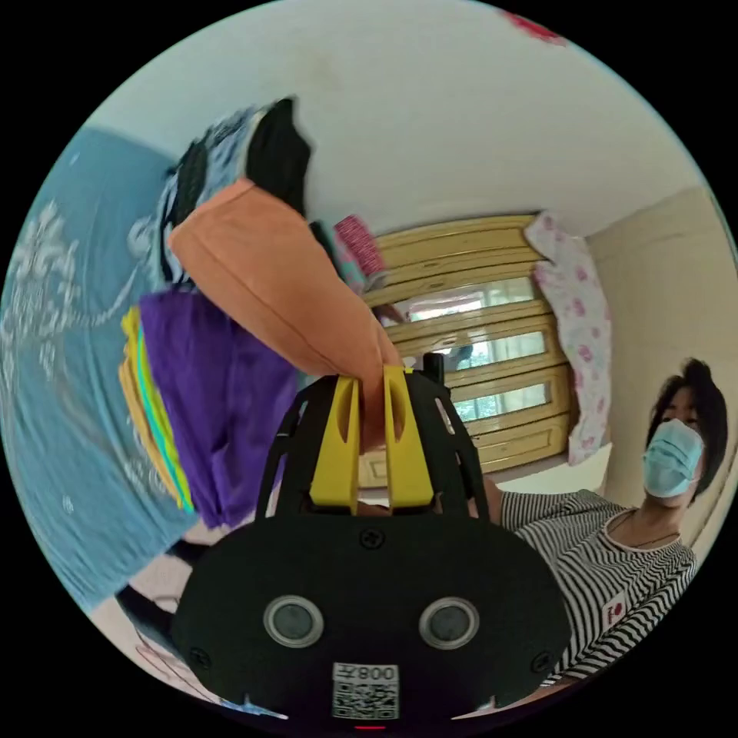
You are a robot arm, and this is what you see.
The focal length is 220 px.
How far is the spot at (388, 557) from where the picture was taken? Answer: ~0.042 m
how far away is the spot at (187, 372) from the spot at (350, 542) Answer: ~0.153 m
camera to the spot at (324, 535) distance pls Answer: ~0.047 m
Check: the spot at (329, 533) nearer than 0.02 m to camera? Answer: no
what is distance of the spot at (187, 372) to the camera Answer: ~0.119 m
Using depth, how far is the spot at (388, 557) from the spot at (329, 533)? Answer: ~0.017 m
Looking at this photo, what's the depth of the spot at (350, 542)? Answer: ~0.045 m
